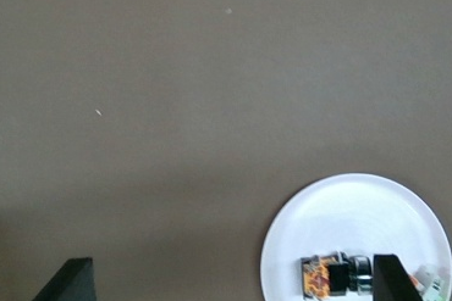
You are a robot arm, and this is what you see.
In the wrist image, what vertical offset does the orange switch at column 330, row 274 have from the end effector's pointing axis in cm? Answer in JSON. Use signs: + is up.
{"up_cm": -14.0}

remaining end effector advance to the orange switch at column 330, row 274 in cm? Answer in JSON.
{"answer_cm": 25.9}

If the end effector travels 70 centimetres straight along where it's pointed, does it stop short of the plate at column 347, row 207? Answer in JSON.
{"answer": false}

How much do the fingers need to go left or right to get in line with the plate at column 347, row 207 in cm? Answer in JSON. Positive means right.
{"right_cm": 9.7}

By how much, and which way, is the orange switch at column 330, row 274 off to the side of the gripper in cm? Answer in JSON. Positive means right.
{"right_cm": 7.5}

